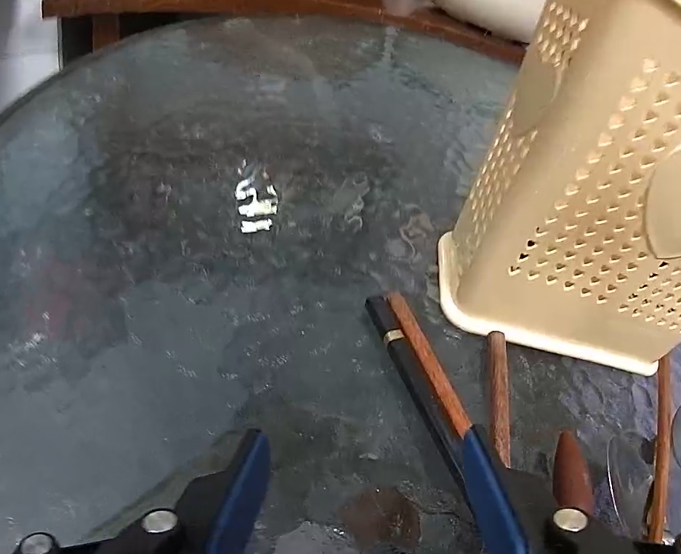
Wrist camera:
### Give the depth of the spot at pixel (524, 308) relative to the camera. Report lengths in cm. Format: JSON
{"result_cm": 17.4}

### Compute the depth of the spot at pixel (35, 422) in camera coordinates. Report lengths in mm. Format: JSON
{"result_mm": 122}

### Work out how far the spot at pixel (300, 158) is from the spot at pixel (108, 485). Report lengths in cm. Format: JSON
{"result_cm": 19.6}

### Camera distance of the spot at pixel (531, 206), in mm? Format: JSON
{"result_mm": 138}

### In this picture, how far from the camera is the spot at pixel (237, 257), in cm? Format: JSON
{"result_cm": 19.0}

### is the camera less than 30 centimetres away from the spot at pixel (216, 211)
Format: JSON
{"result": true}

